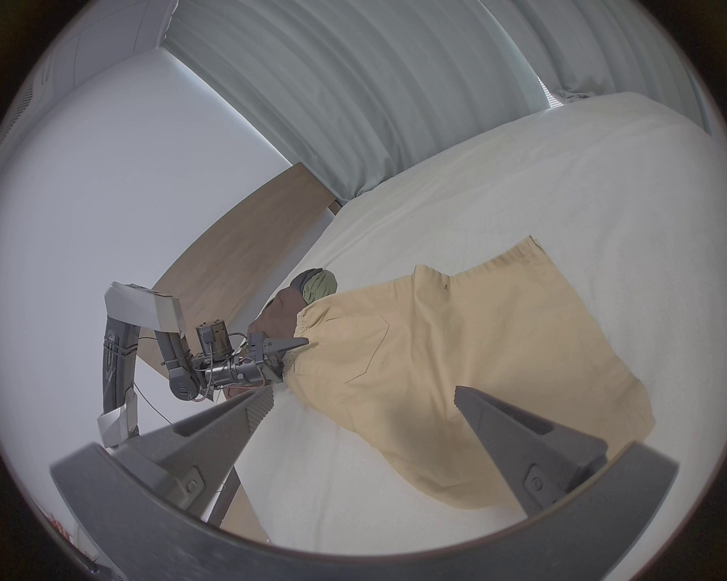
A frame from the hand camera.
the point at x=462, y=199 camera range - 39.8 centimeters
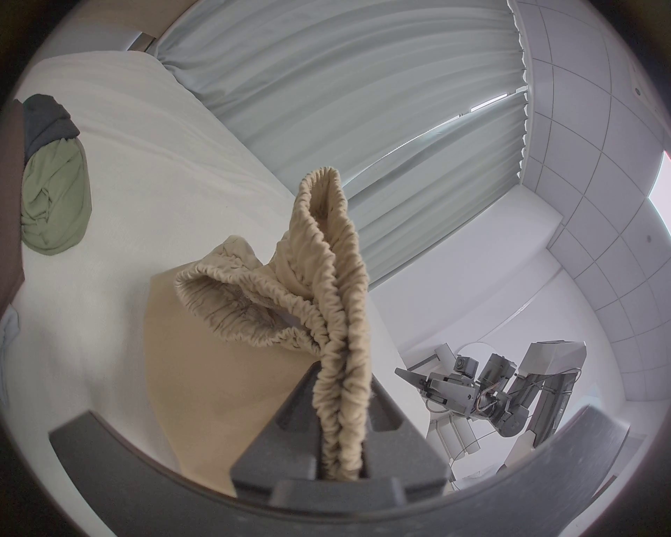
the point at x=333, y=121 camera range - 85.3 centimeters
